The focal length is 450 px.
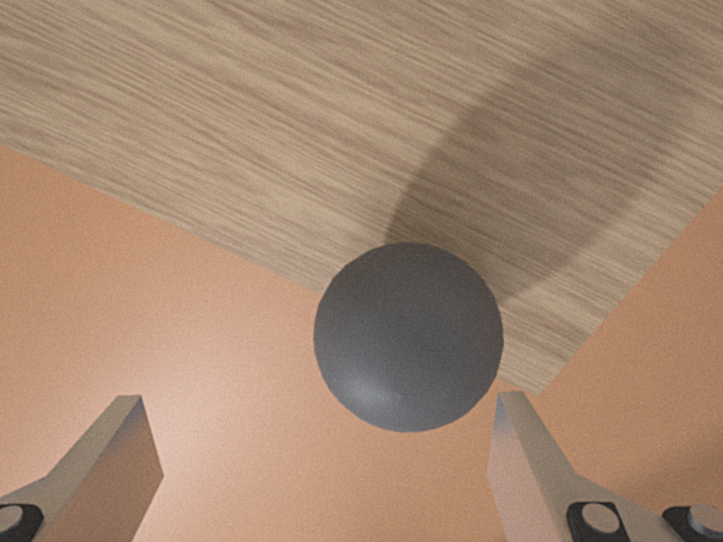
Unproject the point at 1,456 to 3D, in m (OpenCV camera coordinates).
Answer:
(-0.247, 0.128, 0.302)

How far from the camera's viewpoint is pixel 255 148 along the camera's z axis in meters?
0.18

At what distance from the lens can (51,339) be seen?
0.24 m

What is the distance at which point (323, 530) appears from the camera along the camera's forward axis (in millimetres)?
273

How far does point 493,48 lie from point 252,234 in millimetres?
114

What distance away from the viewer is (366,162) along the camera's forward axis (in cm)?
17.3

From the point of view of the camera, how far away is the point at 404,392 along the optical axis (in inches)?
5.18

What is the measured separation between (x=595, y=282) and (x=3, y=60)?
9.79 inches

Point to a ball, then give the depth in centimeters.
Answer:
(407, 337), 12.9 centimeters

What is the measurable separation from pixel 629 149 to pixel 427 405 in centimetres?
10.9

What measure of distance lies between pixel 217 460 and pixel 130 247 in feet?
0.45

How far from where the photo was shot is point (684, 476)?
208mm

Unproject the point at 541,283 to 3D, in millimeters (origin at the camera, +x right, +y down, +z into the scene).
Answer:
(71, 5, 180)

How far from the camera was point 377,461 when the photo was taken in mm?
239

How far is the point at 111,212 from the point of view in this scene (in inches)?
7.99
